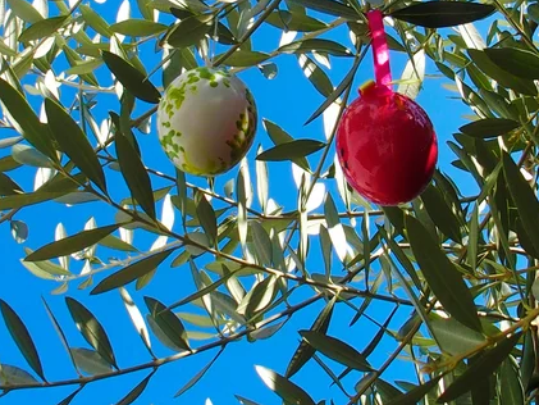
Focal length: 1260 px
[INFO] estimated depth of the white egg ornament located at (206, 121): 679 mm
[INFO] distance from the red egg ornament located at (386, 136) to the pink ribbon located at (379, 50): 43 mm
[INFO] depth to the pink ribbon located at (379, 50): 627 mm
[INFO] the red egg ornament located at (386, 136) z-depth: 628 mm
